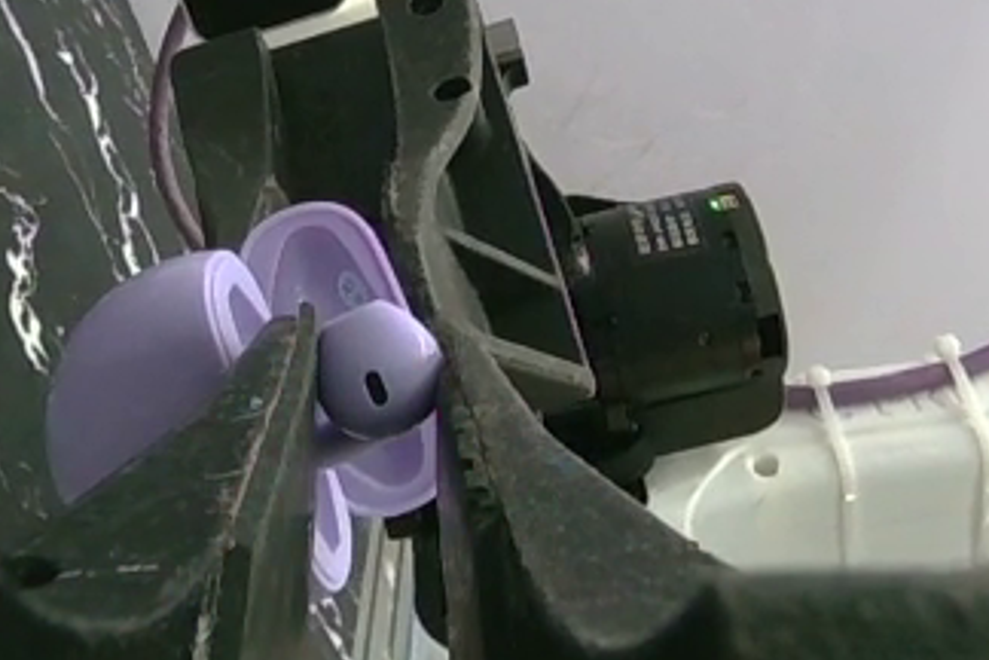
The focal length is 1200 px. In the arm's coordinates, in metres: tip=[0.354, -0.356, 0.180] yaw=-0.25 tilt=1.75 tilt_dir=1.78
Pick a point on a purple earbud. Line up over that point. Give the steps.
Purple earbud: at (383, 365)
Spot straight below the gripper: (79, 462)
Offset right in the image ≈ -0.004 m
Offset up in the image ≈ -0.010 m, after correcting for the viewing angle (in raw pixels, the point is above the landing spot)
Image right, in the arm's axes = (cos(yaw), sin(yaw)) = (cos(-0.25), sin(-0.25)) = (0.969, -0.247)
Image up, in the arm's axes = (-sin(yaw), cos(yaw)) = (0.247, 0.969)
Move = offset right * image right + offset up * image up = -0.004 * (0.969, -0.247) + (-0.010) * (0.247, 0.969) = (-0.006, -0.009) m
New position = tip + move = (0.354, -0.356) + (-0.006, -0.009) = (0.348, -0.365) m
Distance to move = sqrt((-0.006)^2 + (-0.009)^2) = 0.011 m
Lined up already (within 0.02 m)? 0.011 < 0.02, so yes
